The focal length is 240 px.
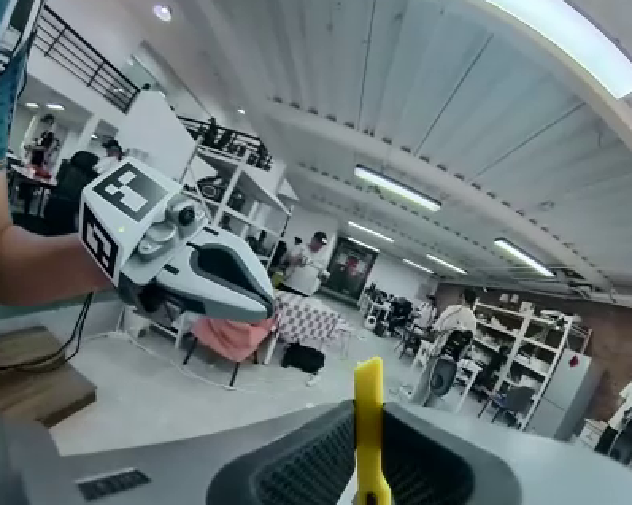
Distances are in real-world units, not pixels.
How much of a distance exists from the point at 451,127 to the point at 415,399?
349.8 cm

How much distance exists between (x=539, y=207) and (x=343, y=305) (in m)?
5.603

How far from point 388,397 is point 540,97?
3.953 m

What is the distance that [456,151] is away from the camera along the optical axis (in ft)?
8.108

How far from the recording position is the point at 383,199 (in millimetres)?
5212

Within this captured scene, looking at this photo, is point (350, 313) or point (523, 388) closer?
point (523, 388)

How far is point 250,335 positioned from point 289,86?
116.92 inches

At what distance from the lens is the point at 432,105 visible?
203.7 cm

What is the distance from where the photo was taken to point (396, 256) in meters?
6.656

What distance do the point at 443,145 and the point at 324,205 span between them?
4.432 meters

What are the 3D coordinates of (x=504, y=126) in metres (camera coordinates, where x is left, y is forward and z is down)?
(-1.672, 1.706, -1.258)

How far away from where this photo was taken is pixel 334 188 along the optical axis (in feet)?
18.036

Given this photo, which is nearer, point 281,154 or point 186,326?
point 186,326

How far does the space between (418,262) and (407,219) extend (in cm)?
158.5

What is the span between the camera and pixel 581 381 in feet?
6.264

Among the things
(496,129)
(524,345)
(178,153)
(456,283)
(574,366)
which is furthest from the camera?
(178,153)

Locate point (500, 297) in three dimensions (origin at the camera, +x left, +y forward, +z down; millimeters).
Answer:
(-4755, 4969, 1094)

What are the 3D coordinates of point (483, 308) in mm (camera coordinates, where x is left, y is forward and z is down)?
(-4616, 5489, 1508)

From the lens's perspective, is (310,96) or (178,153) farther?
(178,153)

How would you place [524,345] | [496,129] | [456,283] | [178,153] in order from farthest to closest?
[178,153] → [456,283] → [524,345] → [496,129]

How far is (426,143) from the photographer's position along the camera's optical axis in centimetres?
266.6

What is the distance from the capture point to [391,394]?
315.2cm

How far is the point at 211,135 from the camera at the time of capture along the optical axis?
356.30 inches
